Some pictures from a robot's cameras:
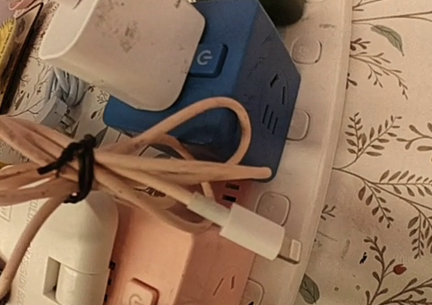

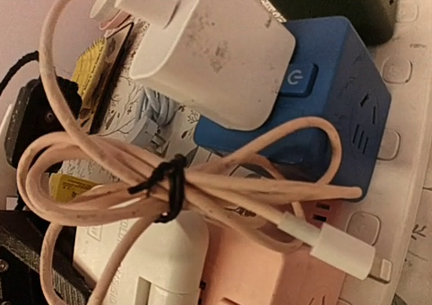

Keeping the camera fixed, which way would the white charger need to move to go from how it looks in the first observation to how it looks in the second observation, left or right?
right
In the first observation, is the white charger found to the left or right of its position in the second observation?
left
